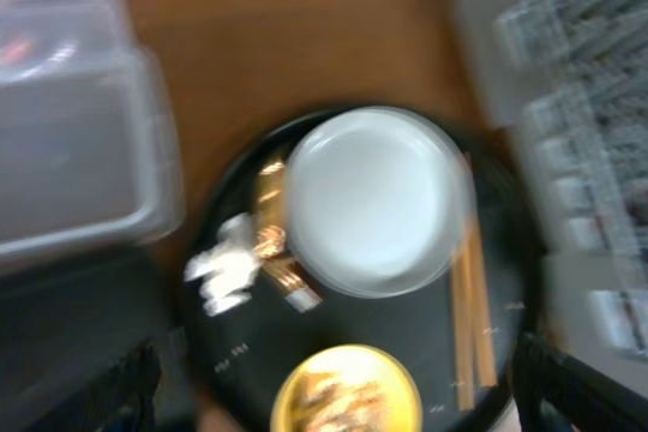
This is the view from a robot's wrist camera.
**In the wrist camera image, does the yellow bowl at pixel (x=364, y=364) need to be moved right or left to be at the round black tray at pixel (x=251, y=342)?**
Left.

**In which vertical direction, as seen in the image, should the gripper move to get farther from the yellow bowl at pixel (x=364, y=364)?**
Up.

